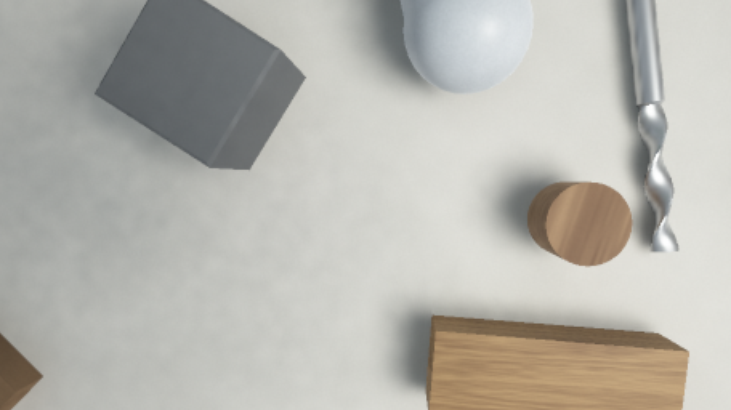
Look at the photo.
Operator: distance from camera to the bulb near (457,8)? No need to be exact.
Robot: About 15 centimetres.
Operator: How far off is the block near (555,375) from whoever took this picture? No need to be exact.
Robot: It's roughly 17 centimetres from the lens.
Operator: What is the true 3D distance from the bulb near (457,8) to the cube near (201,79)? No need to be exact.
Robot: 8 centimetres or so.
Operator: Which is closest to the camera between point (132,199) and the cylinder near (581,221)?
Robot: The cylinder near (581,221).
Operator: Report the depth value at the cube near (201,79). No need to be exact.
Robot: Roughly 15 centimetres from the viewpoint.
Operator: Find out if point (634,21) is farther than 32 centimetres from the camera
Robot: No.
